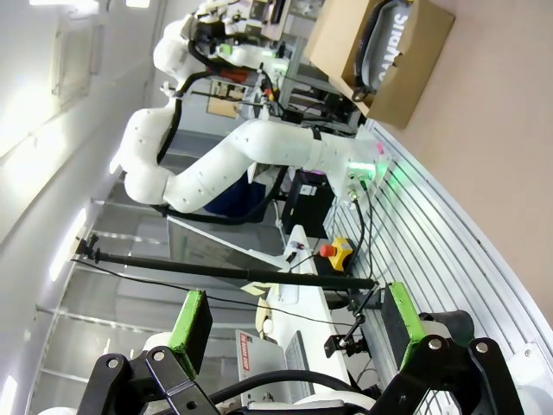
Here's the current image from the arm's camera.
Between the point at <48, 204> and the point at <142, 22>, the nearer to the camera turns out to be the point at <48, 204>.
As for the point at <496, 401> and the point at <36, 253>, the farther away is the point at <36, 253>.
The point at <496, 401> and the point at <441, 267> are 60 centimetres apart.
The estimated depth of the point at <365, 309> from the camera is 82 centimetres.
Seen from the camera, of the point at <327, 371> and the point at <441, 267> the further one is the point at <327, 371>.
